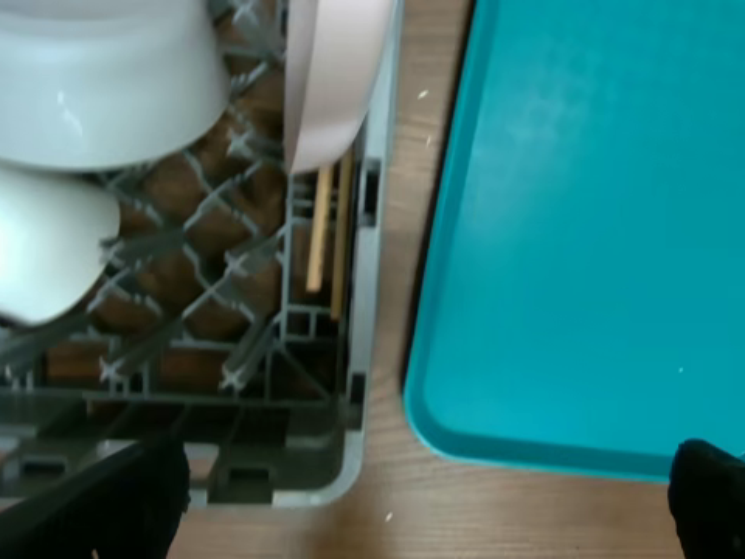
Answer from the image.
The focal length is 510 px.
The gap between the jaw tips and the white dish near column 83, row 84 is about 6.9 inches.
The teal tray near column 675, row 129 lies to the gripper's right.
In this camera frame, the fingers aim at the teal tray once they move up.
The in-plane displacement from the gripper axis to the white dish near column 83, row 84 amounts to 4.7 inches to the left and 2.3 inches up.
